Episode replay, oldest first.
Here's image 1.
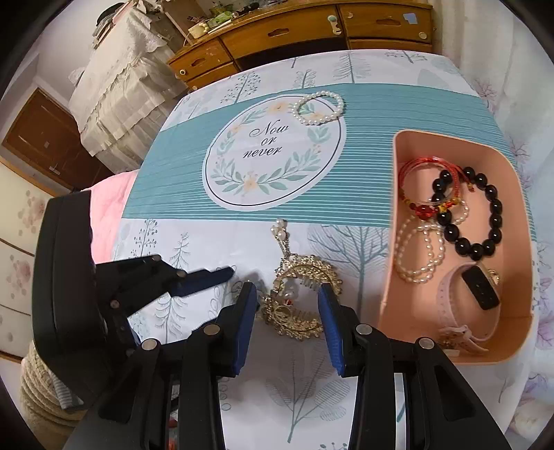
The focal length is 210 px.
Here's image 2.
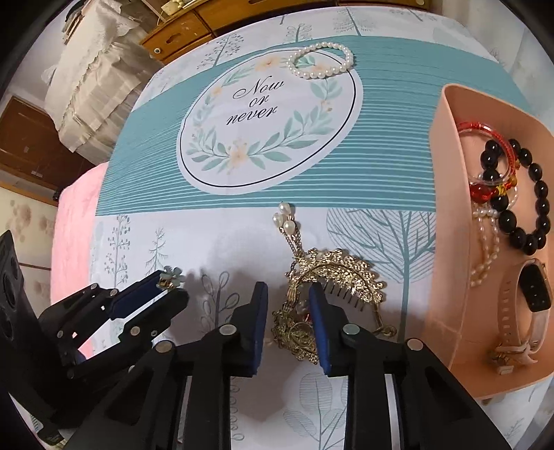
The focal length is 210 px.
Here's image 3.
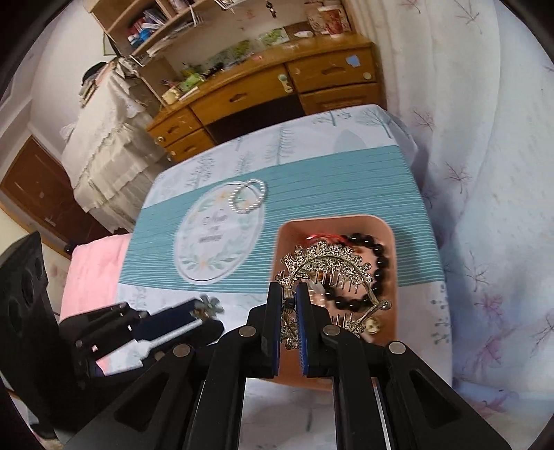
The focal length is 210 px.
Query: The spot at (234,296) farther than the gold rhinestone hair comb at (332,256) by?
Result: 142 mm.
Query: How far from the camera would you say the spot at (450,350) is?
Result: 152 mm.
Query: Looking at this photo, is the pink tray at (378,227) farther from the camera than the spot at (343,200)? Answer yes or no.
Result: No.
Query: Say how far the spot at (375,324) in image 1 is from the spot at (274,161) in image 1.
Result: 202 mm.
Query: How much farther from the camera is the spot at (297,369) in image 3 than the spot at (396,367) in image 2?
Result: 141 mm.
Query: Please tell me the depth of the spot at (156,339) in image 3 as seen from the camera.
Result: 116 mm.
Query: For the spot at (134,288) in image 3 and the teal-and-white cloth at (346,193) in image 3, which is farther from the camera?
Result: The spot at (134,288) in image 3.
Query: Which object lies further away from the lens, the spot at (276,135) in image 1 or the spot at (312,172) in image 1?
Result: The spot at (276,135) in image 1.
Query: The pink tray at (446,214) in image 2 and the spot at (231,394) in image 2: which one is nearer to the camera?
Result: The pink tray at (446,214) in image 2.
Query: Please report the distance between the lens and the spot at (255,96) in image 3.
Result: 753 mm.
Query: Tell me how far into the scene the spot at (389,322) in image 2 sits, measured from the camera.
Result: 111 mm.
